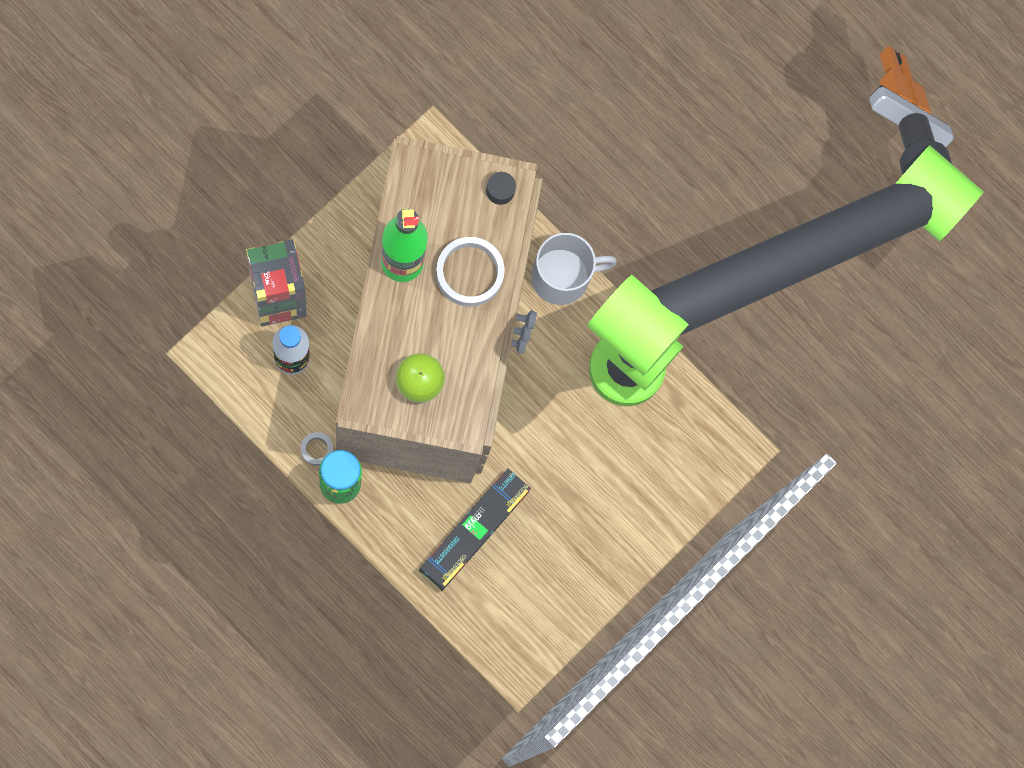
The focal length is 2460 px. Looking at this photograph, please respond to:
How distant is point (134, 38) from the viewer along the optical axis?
451.3cm

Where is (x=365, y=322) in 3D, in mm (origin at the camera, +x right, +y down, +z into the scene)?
(-202, -85, 3386)

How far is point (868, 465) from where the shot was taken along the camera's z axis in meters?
4.463

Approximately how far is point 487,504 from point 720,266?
2.274 feet

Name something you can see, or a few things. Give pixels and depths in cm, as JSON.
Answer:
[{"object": "cylinder", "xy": [500, 188], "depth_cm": 340.5}, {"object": "box", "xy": [277, 282], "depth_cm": 347.0}]

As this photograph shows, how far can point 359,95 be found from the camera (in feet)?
14.840

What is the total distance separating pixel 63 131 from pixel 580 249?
125.1 centimetres

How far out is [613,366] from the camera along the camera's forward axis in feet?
11.751

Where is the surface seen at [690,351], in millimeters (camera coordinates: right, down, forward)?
(325, -59, 4479)

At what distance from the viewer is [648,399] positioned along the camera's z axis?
3672mm

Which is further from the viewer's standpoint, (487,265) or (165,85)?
(165,85)

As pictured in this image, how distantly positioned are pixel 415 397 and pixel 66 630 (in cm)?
124.7

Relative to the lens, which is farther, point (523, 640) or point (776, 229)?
point (776, 229)

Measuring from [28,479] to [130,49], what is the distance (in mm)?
814

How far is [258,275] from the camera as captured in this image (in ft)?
11.383

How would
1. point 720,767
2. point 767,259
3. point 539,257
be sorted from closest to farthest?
1. point 767,259
2. point 539,257
3. point 720,767

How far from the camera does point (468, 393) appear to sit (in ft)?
11.084

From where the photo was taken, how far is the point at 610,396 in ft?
11.939
